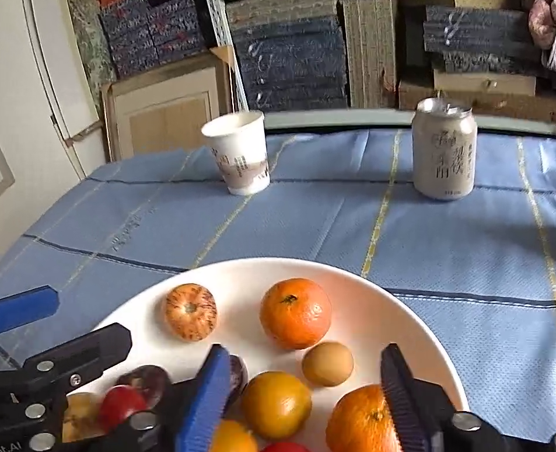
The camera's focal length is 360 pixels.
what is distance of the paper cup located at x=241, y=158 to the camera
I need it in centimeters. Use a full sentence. The camera is separated from the paper cup located at x=241, y=158 by 40 centimeters.
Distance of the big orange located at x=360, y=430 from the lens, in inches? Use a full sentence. Relative to the camera, the big orange located at x=360, y=430 sits at a depth of 5 inches.
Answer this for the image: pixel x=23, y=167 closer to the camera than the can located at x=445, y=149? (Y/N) N
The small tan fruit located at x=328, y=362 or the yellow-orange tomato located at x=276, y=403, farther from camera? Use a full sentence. Given the small tan fruit located at x=328, y=362 and the yellow-orange tomato located at x=276, y=403, the farther one from the lens is the small tan fruit.
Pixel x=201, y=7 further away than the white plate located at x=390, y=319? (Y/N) Y
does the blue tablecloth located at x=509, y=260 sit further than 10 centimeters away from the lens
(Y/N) Y
